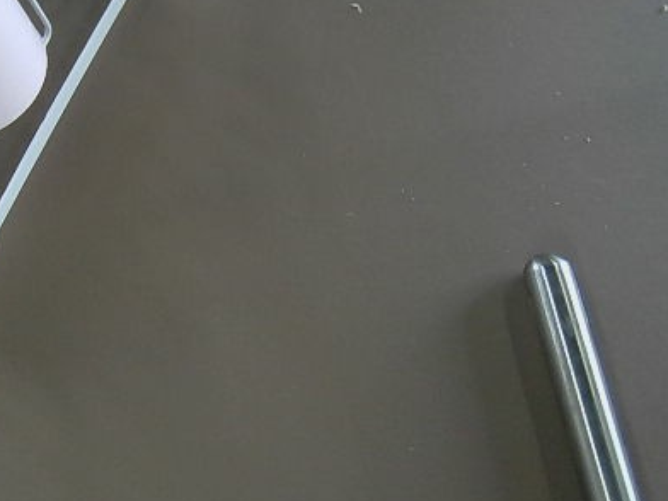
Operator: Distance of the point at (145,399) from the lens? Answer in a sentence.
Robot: The camera is 39.3 centimeters from the point at (145,399).
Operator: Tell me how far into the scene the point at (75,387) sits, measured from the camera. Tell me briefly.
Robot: Roughly 39.1 centimeters from the viewpoint.
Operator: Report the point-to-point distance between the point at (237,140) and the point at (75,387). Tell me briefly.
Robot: Roughly 15.6 centimeters in a straight line.
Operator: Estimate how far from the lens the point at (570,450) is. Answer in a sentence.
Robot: It's 40.7 centimeters away.
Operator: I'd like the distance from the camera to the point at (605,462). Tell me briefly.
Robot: Close to 39.0 centimeters.
